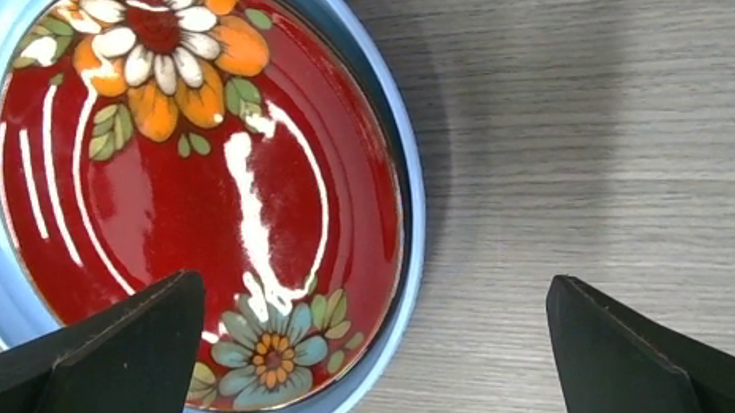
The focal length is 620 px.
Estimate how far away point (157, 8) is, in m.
0.197
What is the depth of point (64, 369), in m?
0.087
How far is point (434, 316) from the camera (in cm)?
22.2
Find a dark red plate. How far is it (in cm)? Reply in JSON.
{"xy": [184, 129], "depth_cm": 21.2}
